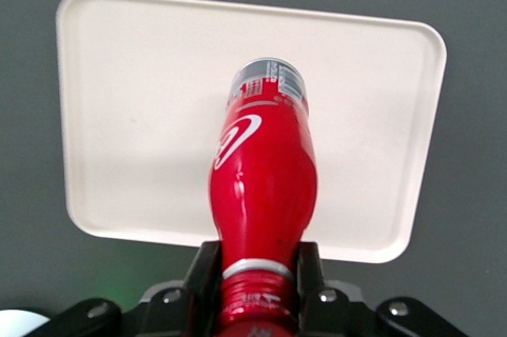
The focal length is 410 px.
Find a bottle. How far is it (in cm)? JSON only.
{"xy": [261, 174], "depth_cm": 15.2}
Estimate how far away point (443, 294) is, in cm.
48.4
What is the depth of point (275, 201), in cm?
14.6
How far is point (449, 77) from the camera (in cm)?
41.6
